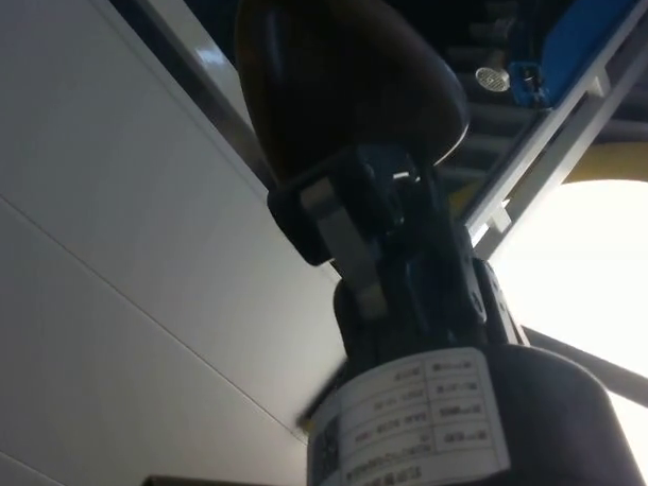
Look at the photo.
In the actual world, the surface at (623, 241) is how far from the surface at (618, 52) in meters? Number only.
0.8
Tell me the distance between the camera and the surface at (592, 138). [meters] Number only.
2.2
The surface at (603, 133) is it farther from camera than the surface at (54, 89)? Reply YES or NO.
YES
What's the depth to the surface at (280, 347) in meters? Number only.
1.8
